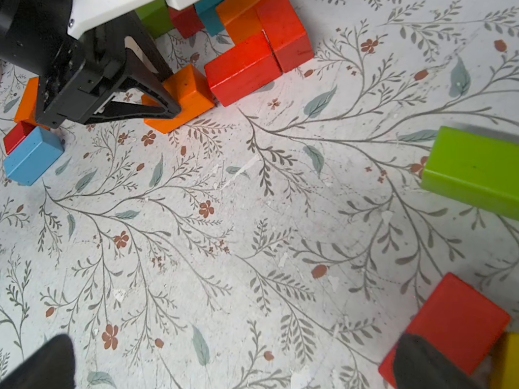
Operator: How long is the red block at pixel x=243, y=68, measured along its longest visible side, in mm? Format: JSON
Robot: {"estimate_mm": 58}
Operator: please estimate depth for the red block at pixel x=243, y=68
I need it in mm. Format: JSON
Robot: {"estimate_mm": 276}
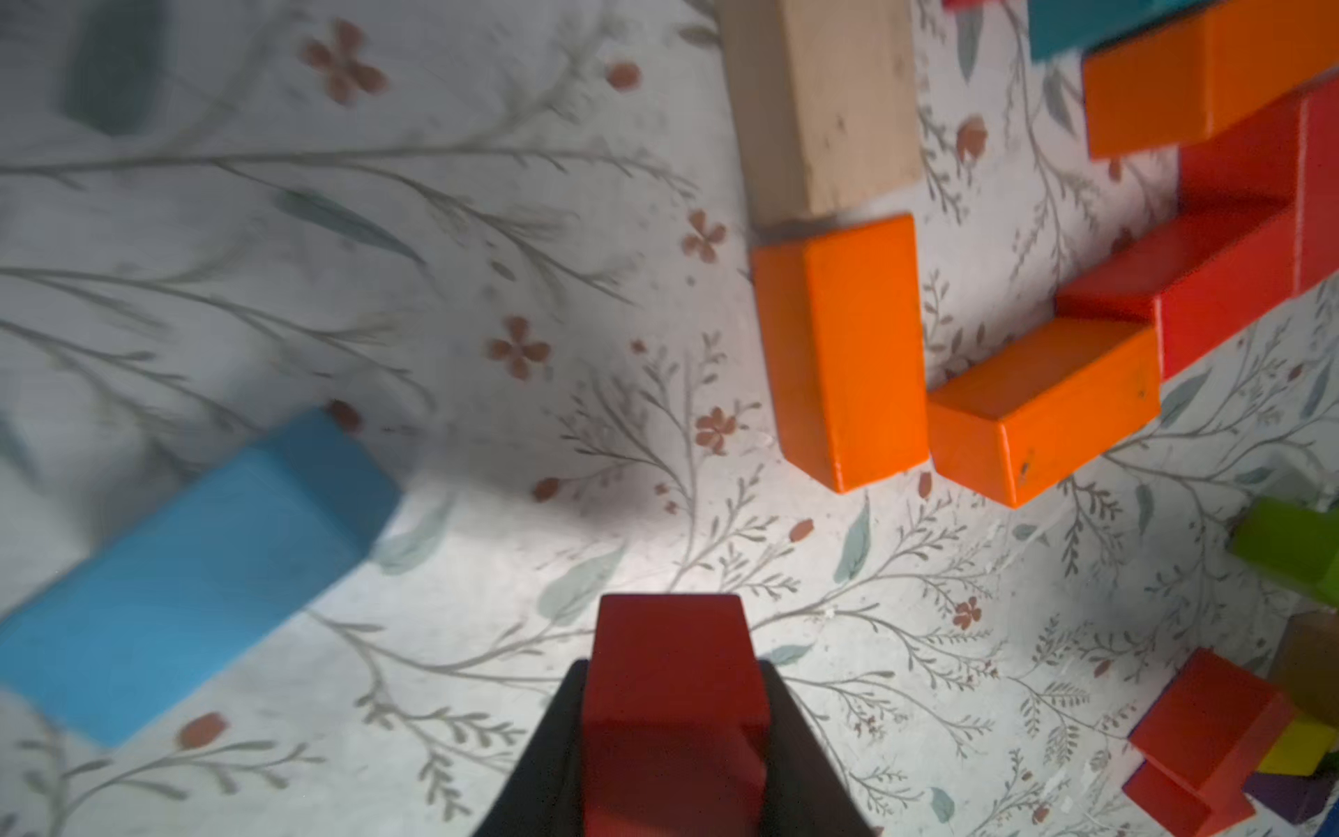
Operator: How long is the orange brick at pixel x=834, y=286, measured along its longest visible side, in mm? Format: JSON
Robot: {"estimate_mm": 58}
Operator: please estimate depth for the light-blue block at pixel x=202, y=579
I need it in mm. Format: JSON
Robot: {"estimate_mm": 83}
